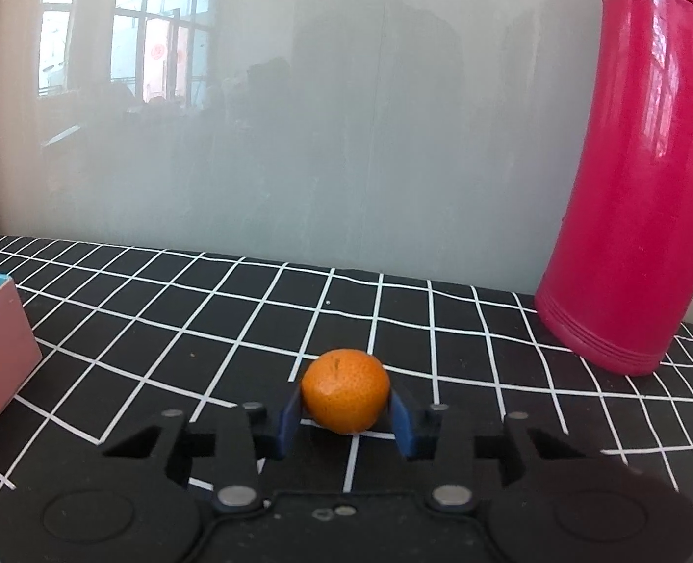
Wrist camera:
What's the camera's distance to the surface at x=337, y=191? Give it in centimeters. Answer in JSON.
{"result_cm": 30.5}
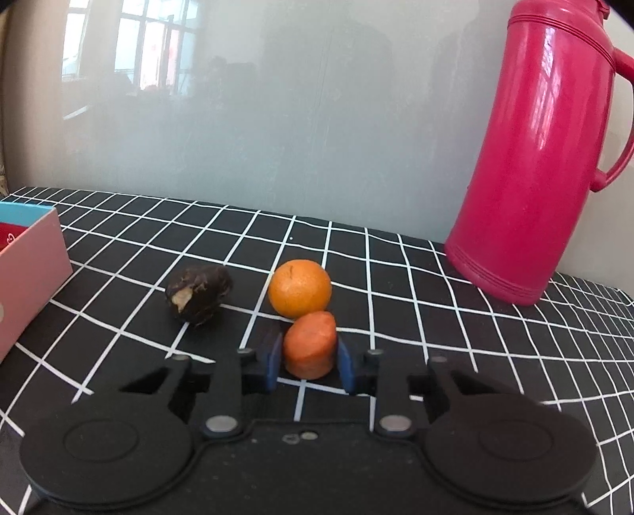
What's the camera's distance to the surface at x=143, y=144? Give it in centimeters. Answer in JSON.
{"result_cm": 31.7}
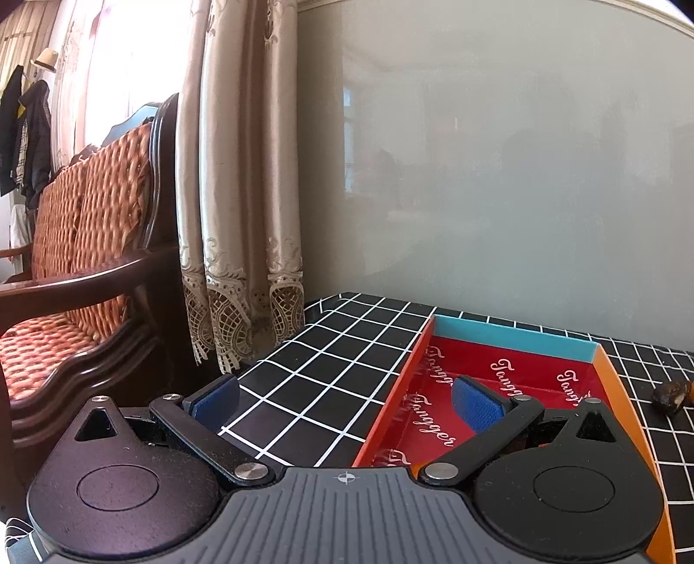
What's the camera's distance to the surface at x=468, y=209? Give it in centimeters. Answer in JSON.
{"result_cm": 43.3}
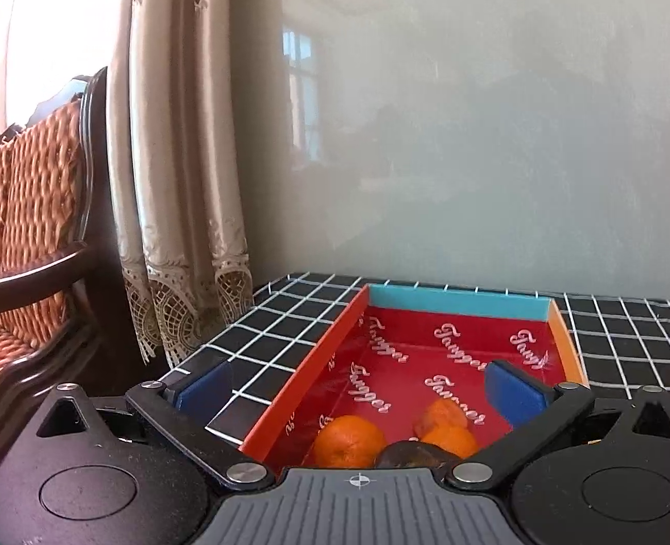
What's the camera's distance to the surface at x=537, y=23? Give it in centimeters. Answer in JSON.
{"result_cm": 36.7}
